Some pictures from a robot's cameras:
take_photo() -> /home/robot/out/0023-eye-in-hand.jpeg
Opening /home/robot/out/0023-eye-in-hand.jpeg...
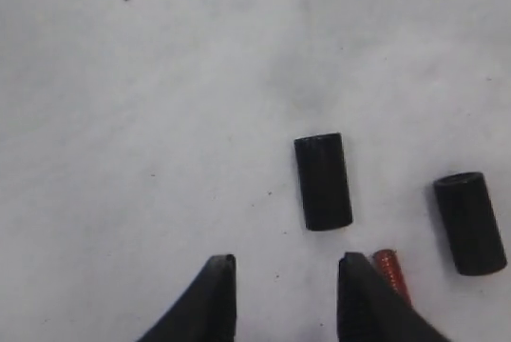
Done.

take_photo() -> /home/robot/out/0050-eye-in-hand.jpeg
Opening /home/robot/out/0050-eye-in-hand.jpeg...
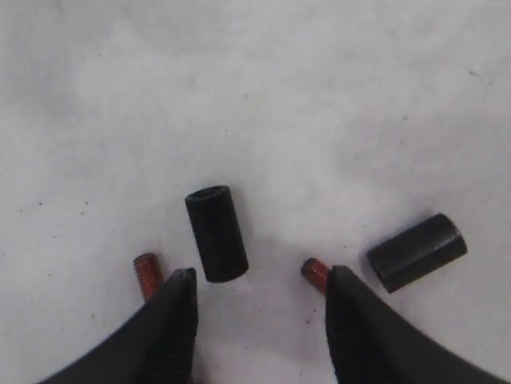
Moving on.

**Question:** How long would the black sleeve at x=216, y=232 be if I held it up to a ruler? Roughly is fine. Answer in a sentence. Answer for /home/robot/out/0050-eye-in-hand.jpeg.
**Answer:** The true length of the black sleeve at x=216, y=232, not its pixel size, is 0.04 m.

